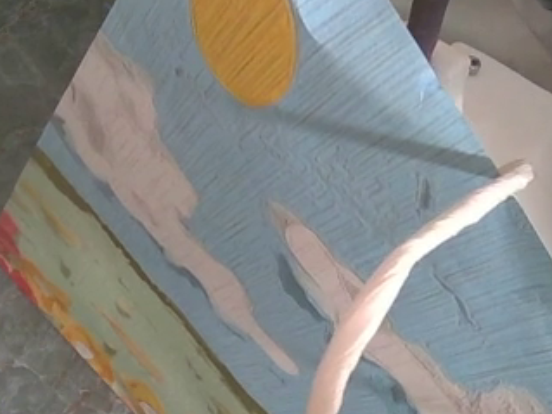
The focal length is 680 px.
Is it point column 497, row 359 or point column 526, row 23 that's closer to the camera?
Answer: Point column 497, row 359
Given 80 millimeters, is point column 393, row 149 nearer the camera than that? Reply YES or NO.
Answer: NO
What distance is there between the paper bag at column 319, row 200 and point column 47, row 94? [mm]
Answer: 268 millimeters
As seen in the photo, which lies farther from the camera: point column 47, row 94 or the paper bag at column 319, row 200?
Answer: Point column 47, row 94
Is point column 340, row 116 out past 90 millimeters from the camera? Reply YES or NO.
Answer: YES
